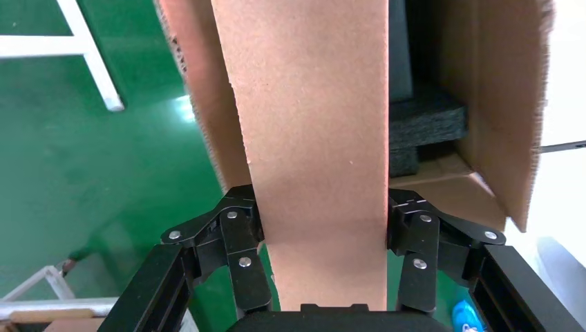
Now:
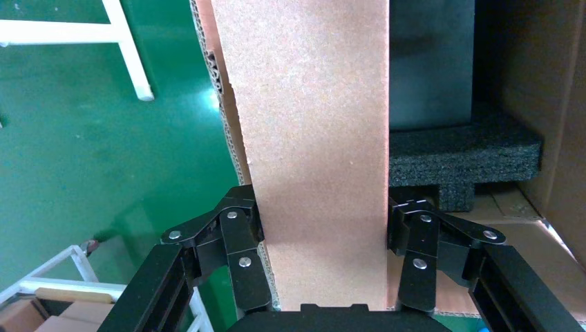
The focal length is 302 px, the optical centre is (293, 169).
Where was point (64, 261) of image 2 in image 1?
[39, 283]
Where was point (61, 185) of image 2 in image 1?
[30, 205]
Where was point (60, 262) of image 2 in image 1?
[34, 284]
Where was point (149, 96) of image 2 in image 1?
[119, 106]
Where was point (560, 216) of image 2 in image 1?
[486, 168]
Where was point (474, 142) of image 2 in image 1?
[413, 112]
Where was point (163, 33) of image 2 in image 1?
[129, 43]
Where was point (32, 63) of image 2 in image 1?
out of view
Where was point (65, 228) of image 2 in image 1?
[38, 250]
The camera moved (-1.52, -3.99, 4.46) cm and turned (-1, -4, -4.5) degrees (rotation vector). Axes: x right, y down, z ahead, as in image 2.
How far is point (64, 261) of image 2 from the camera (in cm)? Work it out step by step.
Same point in image 1: (39, 283)
Lens distortion: small
Without the rotation = (39, 283) rotated by (1, 4, 4.5) degrees = (67, 253)
Disparity in y = 253 − 261 = -8 px, too small to triangulate
Depth by eye ≈ 198.2 cm
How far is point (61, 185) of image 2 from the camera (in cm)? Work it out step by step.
Same point in image 1: (30, 205)
Lens distortion: small
Without the rotation = (30, 205) rotated by (1, 4, 4.5) degrees = (64, 179)
Disparity in y = 179 − 185 = -6 px, too small to triangulate
Depth by eye ≈ 205.8 cm
